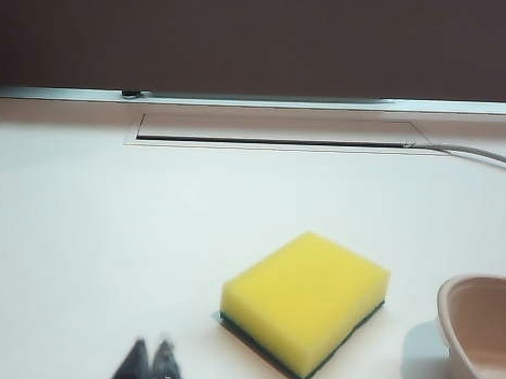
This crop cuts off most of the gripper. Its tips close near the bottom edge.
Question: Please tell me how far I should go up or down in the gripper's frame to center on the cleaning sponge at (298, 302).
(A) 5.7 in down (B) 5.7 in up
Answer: A

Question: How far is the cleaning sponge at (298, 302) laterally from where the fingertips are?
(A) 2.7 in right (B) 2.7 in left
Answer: A

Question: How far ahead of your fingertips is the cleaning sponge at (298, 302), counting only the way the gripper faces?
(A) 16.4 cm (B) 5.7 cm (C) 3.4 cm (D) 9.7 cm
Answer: A

